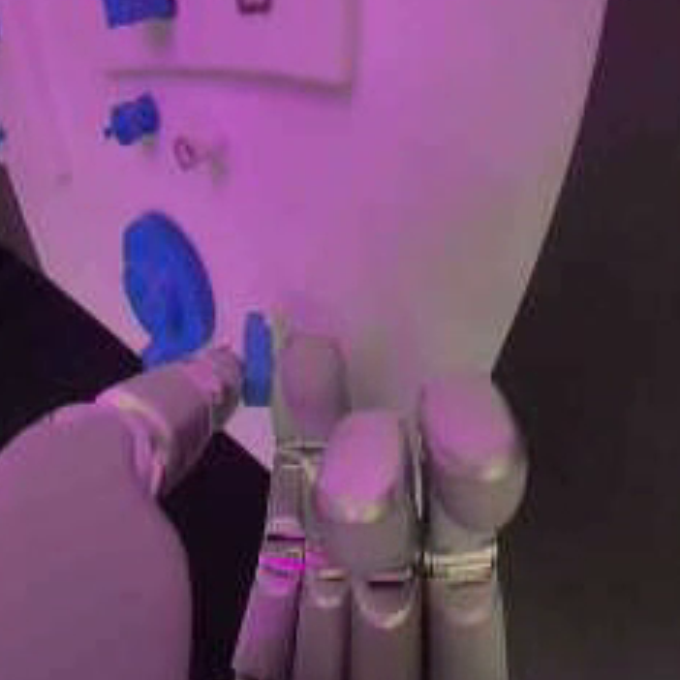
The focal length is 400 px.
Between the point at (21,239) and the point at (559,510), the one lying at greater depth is the point at (21,239).
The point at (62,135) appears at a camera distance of 186 mm.
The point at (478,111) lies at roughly 92 mm from the camera.
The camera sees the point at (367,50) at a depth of 97 mm.
